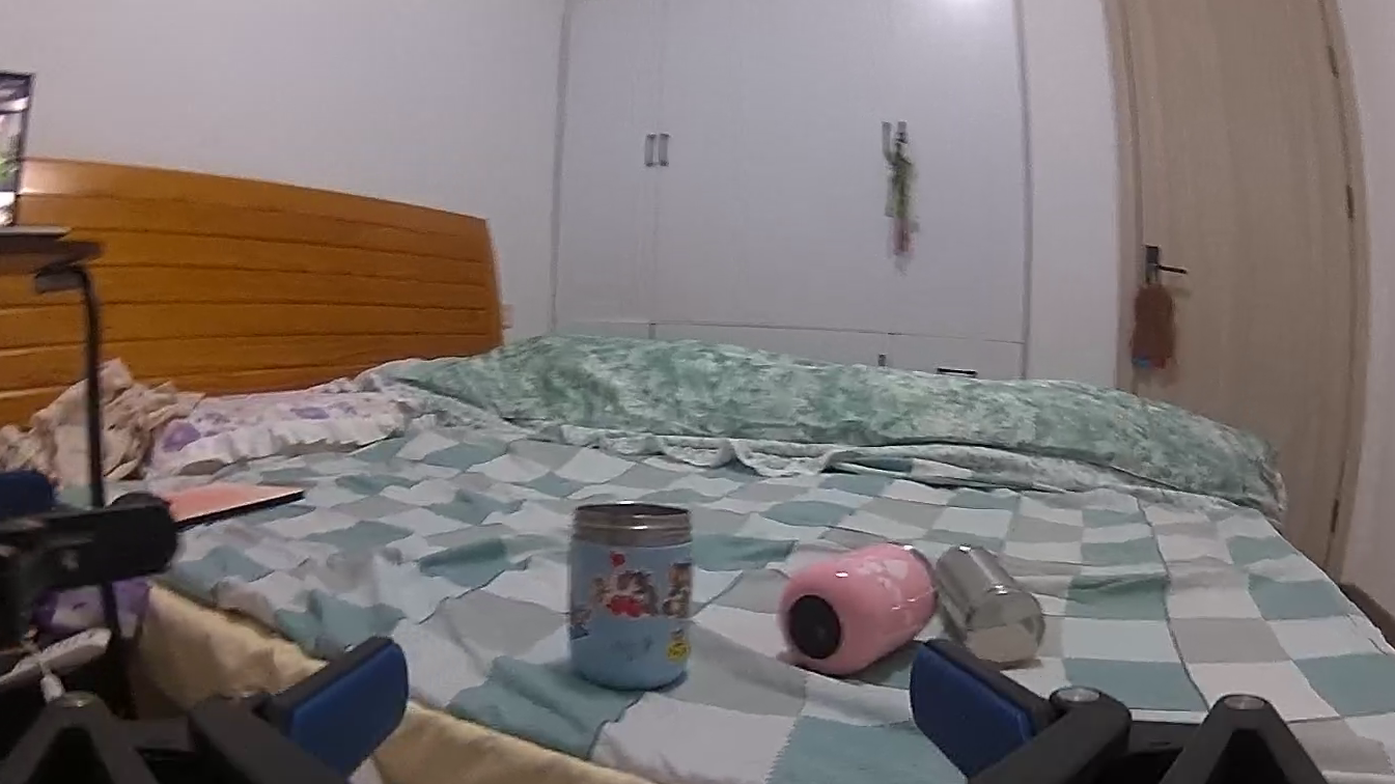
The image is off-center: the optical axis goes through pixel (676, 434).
How is the blue cartoon-print cup positioned relative to the camera? Give its x, y, z in cm, where the axes are x right, y down, z forward. (-2.1, 6.5, 47.4)
